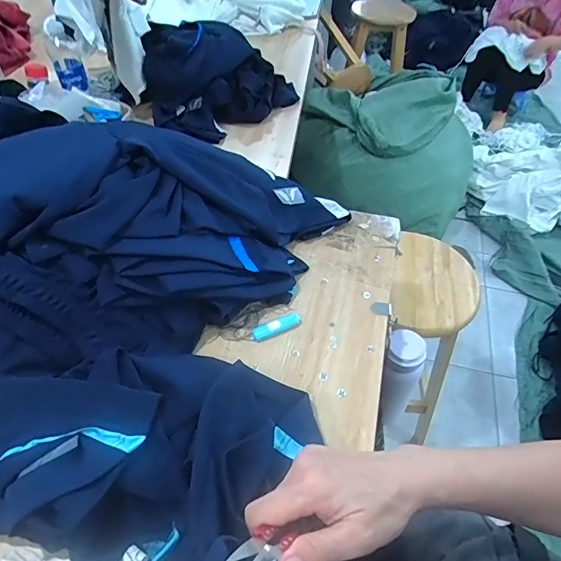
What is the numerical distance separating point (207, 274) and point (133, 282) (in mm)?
92

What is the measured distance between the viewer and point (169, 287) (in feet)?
1.76

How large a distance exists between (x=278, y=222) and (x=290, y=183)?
10.3cm

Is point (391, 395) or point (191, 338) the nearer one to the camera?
point (191, 338)

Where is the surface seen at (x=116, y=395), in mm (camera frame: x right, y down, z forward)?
(-180, 126, 477)

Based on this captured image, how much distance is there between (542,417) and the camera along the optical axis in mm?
1292

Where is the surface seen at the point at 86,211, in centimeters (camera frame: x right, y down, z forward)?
(-23.5, -8.3, 52.8)

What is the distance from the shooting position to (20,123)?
2.420 feet

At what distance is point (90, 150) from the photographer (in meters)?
0.57

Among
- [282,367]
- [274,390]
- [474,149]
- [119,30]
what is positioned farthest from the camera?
[474,149]

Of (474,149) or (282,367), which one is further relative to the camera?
(474,149)

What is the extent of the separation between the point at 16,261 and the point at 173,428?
28.1cm

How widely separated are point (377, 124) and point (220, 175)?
1008mm

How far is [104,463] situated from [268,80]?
87.8 centimetres

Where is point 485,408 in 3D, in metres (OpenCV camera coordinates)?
(0.639, 0.401, 1.363)

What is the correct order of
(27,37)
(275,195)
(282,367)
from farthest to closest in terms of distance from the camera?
(27,37)
(275,195)
(282,367)

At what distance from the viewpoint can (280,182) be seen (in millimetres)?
716

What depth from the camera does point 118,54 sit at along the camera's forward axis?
924 mm

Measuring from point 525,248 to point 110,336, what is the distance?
5.450ft

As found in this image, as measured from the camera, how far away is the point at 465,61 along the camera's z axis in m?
2.21

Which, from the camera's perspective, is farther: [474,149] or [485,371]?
[474,149]

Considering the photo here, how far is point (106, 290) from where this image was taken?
1.711 feet

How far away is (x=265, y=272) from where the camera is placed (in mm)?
604
